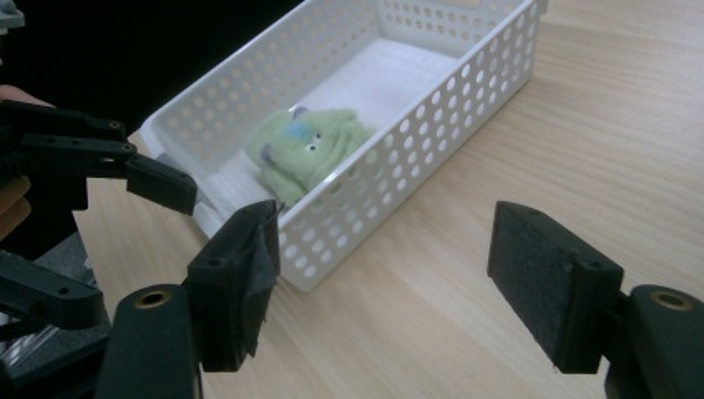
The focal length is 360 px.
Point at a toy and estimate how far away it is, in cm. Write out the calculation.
Pixel: (304, 140)
Endpoints: (263, 178), (340, 108)
Span in the image = sqrt((340 - 263)^2 + (178 - 108)^2) = 104 px
Actual span ≈ 8.8 cm
Distance from the camera = focal length * actual span / span in the image = 360 * 8.8 / 104 = 30.5 cm
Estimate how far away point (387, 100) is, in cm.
35.6
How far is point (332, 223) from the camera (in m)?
0.233
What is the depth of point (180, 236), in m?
0.342
